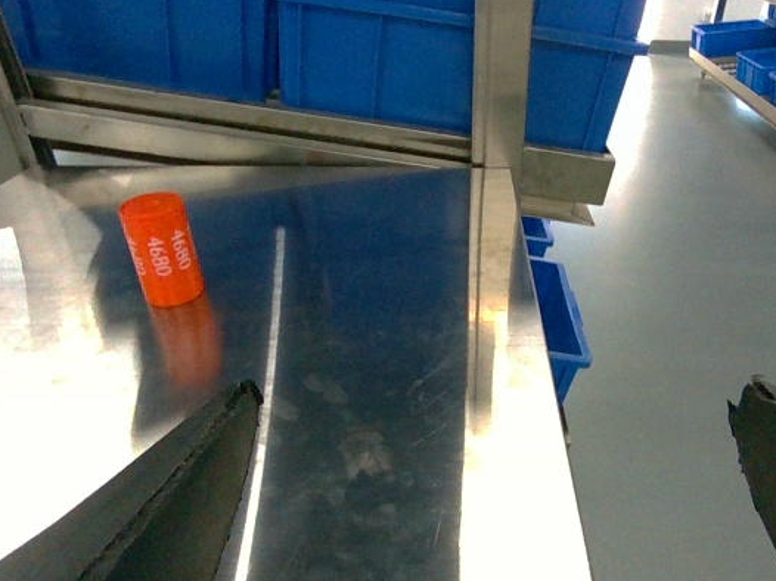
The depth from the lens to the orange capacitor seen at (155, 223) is 17.6 inches.
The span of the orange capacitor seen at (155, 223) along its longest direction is 3.6 inches.
